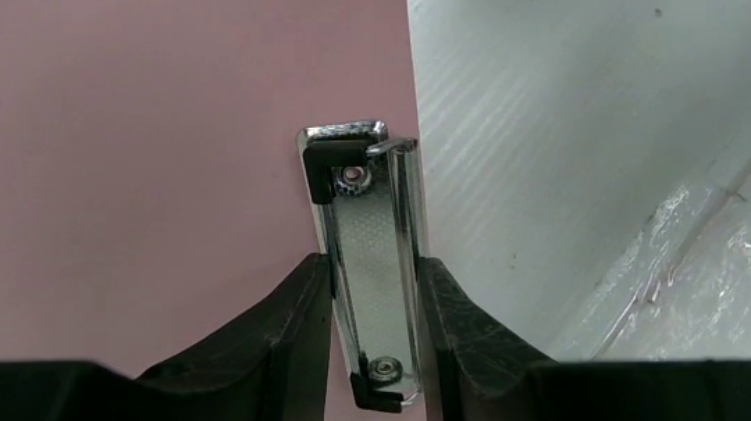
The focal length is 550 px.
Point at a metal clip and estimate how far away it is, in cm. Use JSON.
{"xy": [362, 175], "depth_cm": 14.6}
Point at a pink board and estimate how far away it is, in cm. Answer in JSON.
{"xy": [155, 20], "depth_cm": 14.8}
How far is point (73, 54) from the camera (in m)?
0.147
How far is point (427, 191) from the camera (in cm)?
22.3
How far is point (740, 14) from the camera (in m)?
0.226
